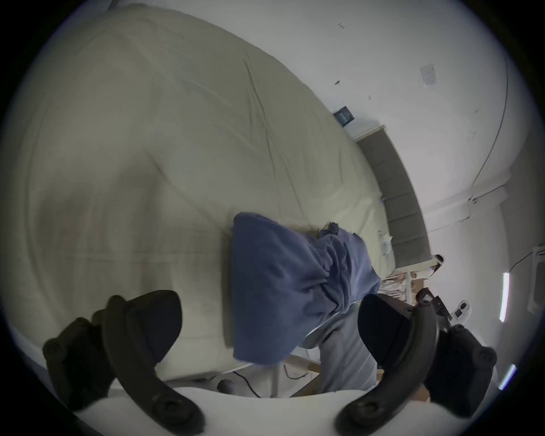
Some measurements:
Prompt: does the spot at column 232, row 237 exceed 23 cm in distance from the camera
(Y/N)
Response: N

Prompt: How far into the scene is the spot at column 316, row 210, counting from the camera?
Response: ~29.6 cm

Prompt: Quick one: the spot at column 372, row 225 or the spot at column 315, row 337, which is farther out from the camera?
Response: the spot at column 372, row 225

